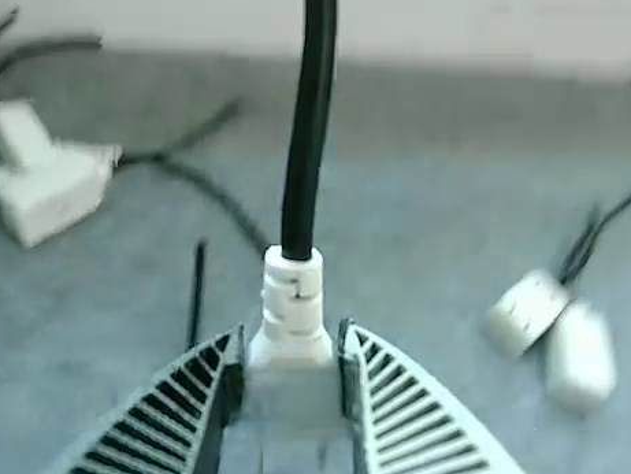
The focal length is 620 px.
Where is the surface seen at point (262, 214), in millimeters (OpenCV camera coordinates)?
(-32, -14, 374)

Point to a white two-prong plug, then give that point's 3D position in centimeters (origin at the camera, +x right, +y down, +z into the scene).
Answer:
(290, 317), at (-0.5, 1.6, 12.3)

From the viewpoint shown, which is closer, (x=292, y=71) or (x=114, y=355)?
(x=114, y=355)

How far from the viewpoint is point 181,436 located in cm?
9.8

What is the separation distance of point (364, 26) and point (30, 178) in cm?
29.2

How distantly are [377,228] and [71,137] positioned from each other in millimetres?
195

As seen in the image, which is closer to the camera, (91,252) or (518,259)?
(91,252)

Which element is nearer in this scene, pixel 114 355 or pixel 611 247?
pixel 114 355

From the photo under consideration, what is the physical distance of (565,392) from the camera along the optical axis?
0.35 metres

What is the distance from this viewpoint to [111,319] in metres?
0.30

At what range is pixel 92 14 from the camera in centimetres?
40.8

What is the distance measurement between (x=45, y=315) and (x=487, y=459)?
0.26 meters

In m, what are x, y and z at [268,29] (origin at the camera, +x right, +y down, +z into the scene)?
(-0.034, -0.153, 0.460)

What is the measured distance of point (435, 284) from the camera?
1.253 ft

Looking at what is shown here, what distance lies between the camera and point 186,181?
1.224ft

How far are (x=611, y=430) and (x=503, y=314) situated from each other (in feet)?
0.28

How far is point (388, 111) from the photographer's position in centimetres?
47.4

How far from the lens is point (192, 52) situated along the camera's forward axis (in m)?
0.45
